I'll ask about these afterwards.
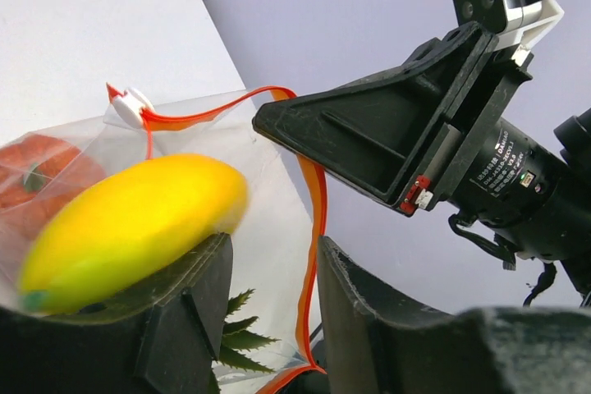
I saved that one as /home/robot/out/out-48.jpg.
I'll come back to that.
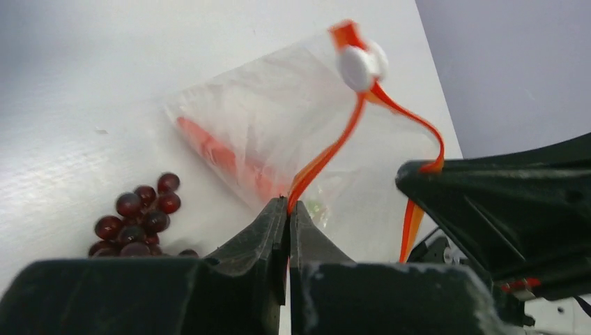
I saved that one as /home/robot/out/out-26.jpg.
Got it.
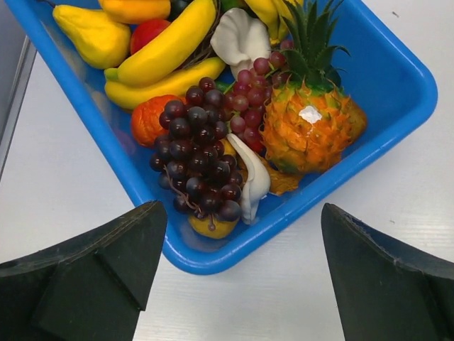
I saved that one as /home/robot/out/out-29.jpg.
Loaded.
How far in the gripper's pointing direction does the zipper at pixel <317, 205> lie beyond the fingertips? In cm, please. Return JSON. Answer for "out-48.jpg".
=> {"result_cm": 5.0}
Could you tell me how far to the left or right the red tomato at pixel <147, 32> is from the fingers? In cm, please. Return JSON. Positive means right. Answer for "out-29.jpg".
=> {"right_cm": -12.2}
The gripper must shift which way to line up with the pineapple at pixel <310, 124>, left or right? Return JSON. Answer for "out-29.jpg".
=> {"result": "right"}
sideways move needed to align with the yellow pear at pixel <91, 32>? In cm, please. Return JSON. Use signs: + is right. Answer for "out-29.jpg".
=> {"right_cm": -19.2}
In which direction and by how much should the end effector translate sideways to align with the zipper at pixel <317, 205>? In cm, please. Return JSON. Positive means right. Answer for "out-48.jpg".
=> {"right_cm": 2.4}
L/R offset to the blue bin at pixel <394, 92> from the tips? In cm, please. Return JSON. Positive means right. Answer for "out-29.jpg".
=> {"right_cm": 15.8}
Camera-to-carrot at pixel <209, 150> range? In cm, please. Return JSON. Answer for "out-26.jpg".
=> {"result_cm": 31.6}
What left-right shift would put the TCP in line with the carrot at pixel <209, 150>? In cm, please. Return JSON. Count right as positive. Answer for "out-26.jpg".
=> {"right_cm": -9.1}
